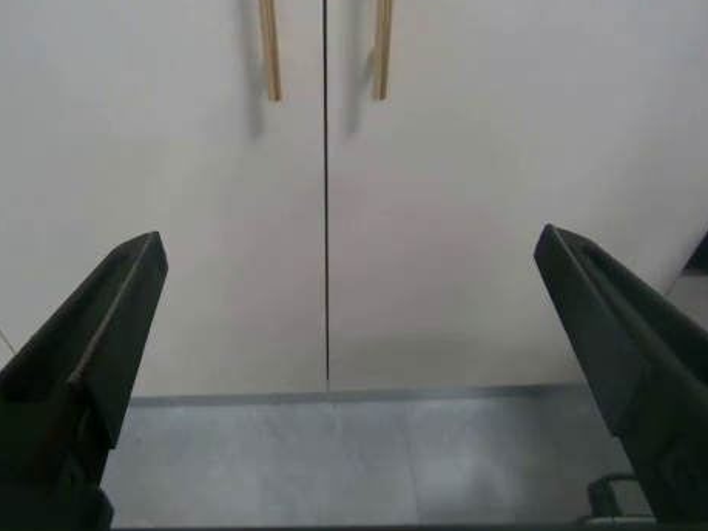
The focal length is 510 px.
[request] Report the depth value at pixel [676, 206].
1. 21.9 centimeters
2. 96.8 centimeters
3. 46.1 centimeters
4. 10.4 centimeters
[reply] 3
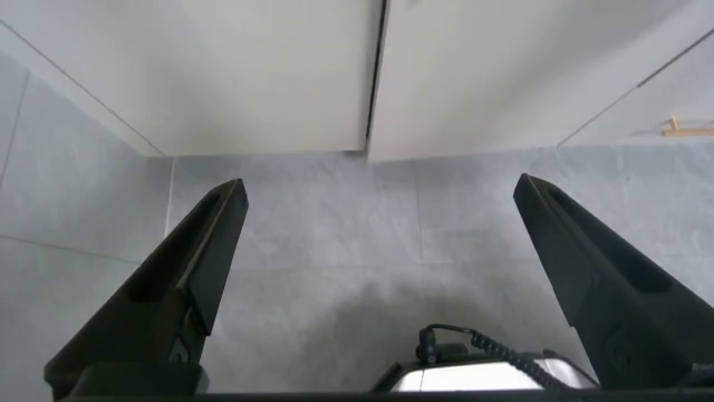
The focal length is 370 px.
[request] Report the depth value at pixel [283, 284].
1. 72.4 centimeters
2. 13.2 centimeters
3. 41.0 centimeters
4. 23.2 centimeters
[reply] 1
